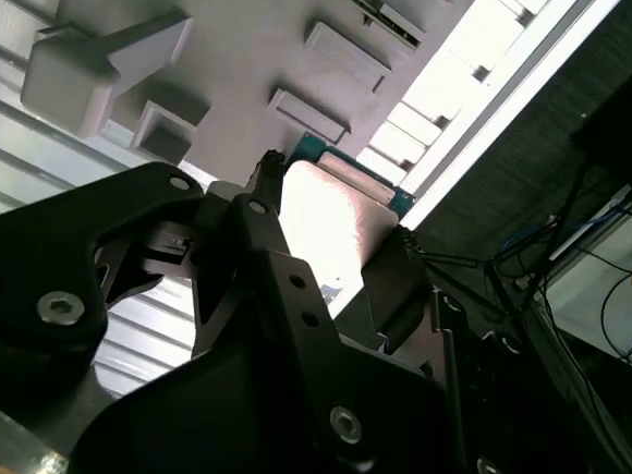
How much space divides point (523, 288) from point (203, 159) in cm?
127.7

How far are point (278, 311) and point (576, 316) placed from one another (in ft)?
5.003

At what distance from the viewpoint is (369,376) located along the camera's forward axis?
0.081 metres

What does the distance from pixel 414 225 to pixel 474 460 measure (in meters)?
0.298

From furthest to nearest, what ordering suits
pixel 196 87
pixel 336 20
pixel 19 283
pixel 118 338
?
pixel 118 338 → pixel 196 87 → pixel 336 20 → pixel 19 283

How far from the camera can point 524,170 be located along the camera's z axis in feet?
4.022

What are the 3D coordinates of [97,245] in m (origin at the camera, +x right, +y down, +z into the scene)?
(-0.039, 0.002, 0.076)

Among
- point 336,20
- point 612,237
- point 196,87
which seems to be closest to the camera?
point 336,20

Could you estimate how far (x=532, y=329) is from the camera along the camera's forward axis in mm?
1059

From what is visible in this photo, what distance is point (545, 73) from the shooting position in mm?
291

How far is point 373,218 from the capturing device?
0.148 m

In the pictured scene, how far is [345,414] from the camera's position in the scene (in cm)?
6.3

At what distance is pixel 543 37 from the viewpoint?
0.280 meters

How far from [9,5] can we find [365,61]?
23.3 cm

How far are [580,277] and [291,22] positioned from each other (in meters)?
1.277

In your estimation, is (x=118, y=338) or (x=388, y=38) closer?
(x=388, y=38)

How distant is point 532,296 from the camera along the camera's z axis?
1.075 metres

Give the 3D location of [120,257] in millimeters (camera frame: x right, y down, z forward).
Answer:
(-42, 4, 90)

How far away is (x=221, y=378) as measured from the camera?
0.068m

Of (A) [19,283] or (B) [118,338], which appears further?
(B) [118,338]

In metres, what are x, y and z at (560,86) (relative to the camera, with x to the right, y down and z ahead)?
(0.615, -0.378, 1.099)

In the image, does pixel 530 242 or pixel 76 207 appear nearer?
pixel 76 207
